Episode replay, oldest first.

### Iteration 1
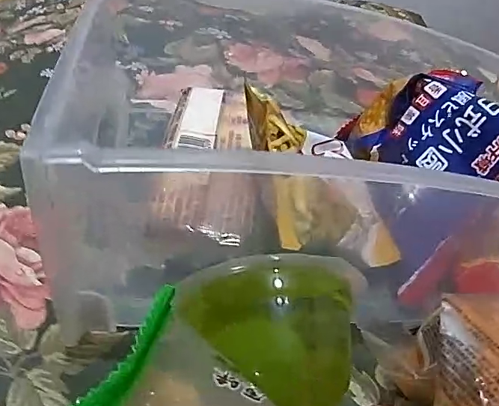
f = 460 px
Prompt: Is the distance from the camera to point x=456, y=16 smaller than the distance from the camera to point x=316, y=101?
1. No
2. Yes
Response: 1

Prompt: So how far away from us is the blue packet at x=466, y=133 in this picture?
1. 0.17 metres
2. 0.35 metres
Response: 1

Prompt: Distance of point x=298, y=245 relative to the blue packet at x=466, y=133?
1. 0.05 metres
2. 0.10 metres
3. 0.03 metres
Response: 2


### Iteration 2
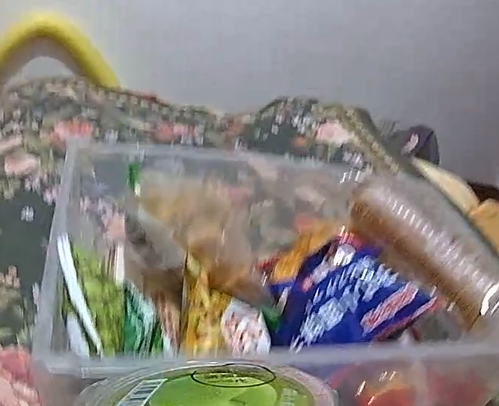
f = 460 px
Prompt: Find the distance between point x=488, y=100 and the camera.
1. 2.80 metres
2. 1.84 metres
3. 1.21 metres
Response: 2

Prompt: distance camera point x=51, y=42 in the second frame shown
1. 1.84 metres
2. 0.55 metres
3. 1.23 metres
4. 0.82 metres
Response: 3

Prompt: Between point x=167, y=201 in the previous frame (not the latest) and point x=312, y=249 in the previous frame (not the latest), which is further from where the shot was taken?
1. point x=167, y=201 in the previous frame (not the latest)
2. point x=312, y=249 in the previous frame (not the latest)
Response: 2

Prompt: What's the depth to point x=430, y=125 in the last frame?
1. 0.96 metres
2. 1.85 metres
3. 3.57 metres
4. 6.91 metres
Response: 2

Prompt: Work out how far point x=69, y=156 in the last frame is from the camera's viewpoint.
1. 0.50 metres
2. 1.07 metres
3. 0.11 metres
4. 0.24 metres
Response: 4

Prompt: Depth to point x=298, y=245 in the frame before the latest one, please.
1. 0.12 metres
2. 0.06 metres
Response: 1

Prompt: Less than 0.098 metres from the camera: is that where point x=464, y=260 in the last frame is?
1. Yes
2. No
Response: 2

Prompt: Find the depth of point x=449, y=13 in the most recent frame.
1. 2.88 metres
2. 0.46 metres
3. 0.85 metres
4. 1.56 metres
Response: 4

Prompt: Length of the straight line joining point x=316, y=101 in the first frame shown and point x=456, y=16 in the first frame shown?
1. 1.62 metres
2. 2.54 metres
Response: 1

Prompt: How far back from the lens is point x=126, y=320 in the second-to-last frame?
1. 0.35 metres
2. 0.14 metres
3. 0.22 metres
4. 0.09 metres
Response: 2

